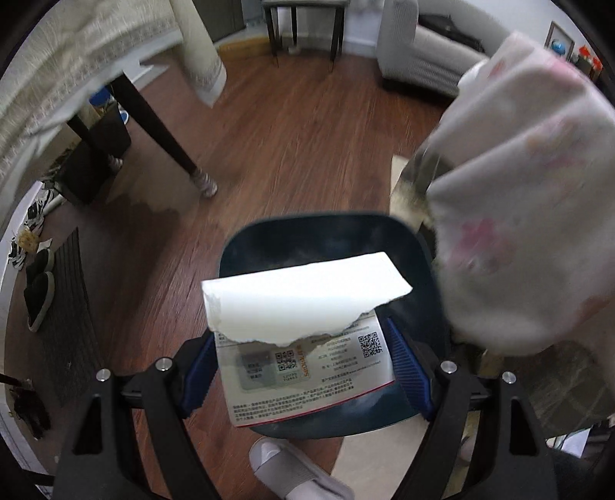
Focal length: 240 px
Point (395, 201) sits 359 mm from the camera.
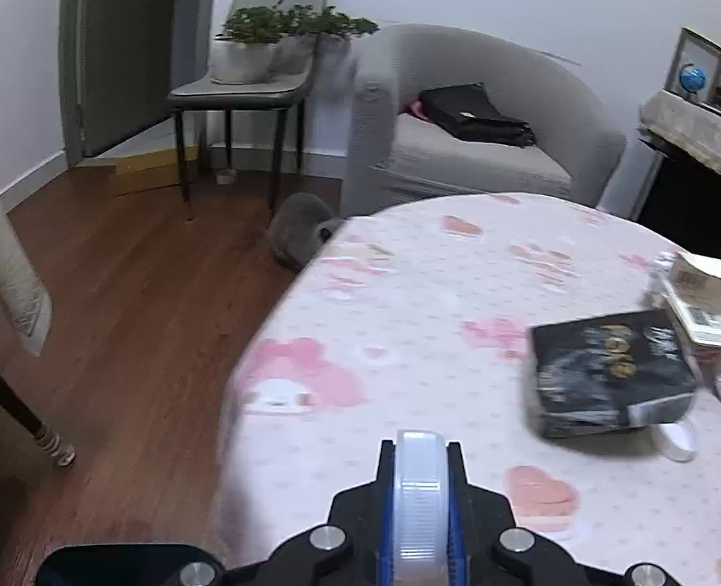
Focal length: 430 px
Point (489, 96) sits 1315 mm from the camera.
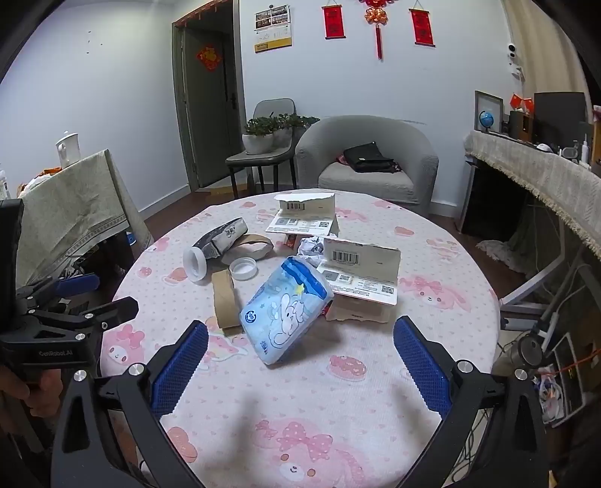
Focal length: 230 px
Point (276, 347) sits 157 mm from the camera.
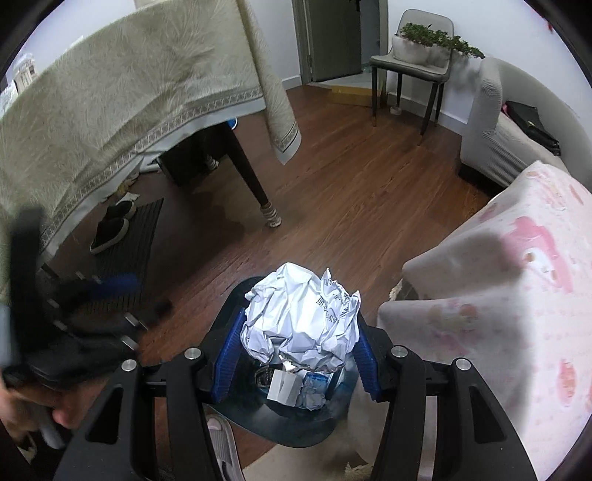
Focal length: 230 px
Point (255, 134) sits 1203 mm from the camera.
